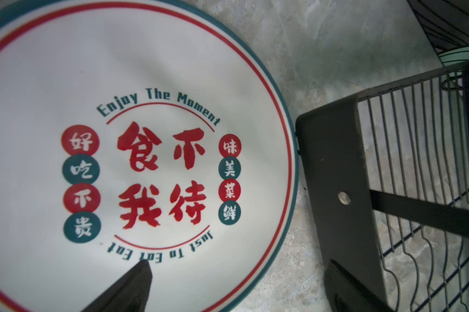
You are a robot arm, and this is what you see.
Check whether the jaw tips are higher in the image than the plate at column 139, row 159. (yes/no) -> No.
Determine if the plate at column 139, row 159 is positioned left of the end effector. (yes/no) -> yes
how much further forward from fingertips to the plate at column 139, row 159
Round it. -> For the fingertips to be even with the plate at column 139, row 159, the arm must advance 5 centimeters.
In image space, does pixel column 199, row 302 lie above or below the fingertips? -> Pixel column 199, row 302 appears below the fingertips in the picture.
